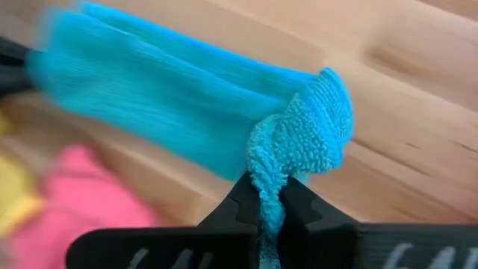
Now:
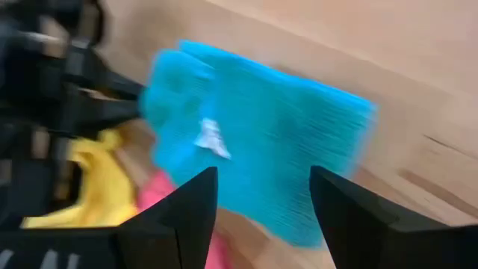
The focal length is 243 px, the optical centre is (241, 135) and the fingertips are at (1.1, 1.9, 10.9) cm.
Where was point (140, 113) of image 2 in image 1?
[34, 85]
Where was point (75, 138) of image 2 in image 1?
out of view
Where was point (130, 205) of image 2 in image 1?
[32, 195]
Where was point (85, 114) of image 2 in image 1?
out of view
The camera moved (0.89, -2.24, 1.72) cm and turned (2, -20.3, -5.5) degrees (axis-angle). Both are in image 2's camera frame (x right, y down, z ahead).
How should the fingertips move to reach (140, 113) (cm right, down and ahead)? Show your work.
Match in image 1: (34, 85)
Lens distortion: small
With the camera's turn undone = (34, 85) rotated by (-2, 20.3, 5.5) degrees = (157, 90)
Disparity in y = 90 - 113 = -23 px
Pixels from centre = 90 - 135 = -45 px
Depth = (focal length * move down - pixels from centre * move ahead) / disparity = (243 * (-2.24) - (-45) * 1.72) / (-23) = (-544.32 - (-77.4)) / (-23) = -466.92 / (-23) = 20.3 cm
Right of the camera = (x - centre x) * depth / focal length = (140 - 241) * 20.3 / 243 = -8.4 cm
Down from the camera = (y - centre y) * depth / focal length = (113 - 135) * 20.3 / 243 = -1.8 cm
From the fingertips = (right, down, depth) - fingertips = (-8.4, -1.8, 20.3) - (1.1, 1.9, 10.9) = (-9.5, -3.7, 9.4) cm
Between the fingers? no
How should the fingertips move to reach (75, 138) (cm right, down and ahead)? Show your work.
Match in image 1: out of view, so can't triangulate
Depth ≈ 18.5 cm
Right of the camera ≈ -12.9 cm
Down from the camera ≈ 0.2 cm
From the fingertips = (right, down, depth) - fingertips = (-12.9, 0.2, 18.5) - (1.1, 1.9, 10.9) = (-14.0, -1.7, 7.6) cm
Between the fingers? no
